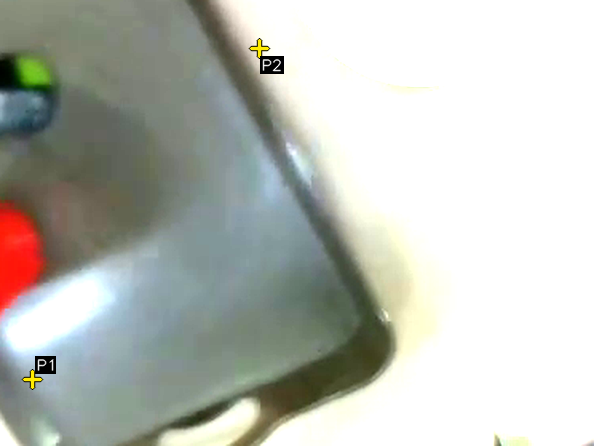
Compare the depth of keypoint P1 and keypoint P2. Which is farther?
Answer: keypoint P1
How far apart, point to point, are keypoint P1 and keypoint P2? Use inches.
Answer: 10.9
